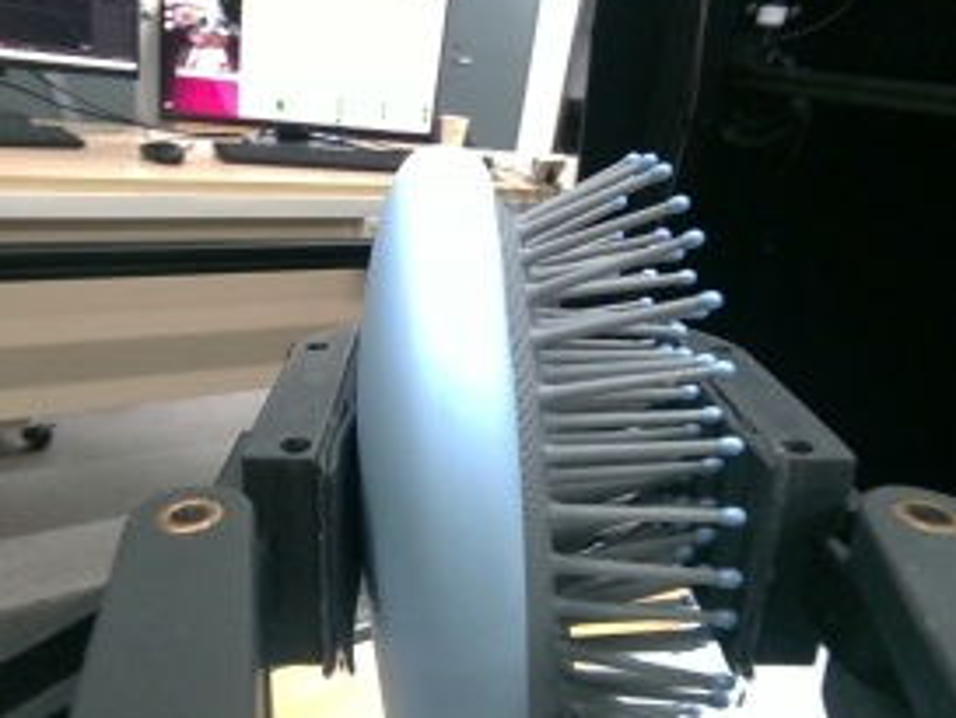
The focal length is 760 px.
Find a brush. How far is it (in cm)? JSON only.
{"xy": [555, 341], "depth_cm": 9.6}
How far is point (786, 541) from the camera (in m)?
0.079
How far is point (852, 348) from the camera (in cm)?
129.4
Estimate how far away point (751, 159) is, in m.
1.386
